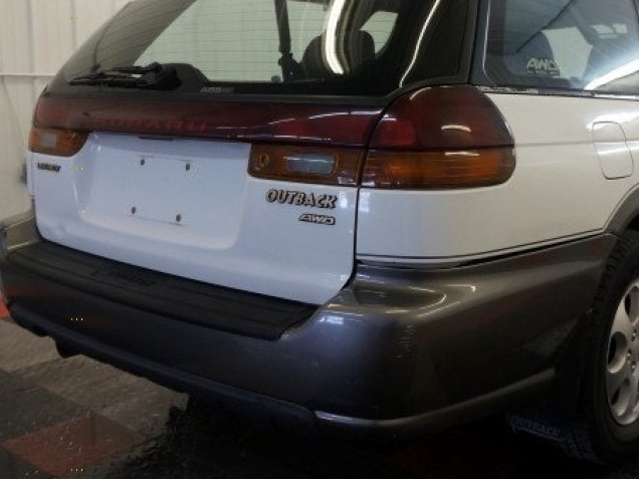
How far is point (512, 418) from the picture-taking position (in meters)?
2.20

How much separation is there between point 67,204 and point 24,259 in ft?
0.70

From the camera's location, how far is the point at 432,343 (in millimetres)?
1554

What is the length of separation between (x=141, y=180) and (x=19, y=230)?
62cm

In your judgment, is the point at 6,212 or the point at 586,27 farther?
the point at 6,212

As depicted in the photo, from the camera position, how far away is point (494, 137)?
5.46 ft

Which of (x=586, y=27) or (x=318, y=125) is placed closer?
(x=318, y=125)

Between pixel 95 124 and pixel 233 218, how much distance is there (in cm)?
60

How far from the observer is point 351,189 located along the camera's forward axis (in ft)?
5.29

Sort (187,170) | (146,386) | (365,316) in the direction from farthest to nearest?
(146,386)
(187,170)
(365,316)

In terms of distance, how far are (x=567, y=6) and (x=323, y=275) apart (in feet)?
3.81

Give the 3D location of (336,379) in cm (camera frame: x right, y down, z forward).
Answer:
(4, 29, 157)

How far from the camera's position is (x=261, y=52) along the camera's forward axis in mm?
1934

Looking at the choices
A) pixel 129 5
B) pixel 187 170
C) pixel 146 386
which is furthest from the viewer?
pixel 146 386

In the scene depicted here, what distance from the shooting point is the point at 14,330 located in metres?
3.84

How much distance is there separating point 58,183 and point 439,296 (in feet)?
4.28

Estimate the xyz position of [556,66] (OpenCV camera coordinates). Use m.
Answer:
(0.66, -0.48, 1.99)

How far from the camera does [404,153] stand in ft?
5.16

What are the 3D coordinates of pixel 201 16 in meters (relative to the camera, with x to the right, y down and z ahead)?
(-0.34, -0.65, 2.18)

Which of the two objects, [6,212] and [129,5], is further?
[6,212]

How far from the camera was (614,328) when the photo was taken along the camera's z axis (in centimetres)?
218

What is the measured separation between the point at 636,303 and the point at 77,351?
5.56 ft

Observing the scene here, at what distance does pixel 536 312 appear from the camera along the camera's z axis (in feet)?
5.86
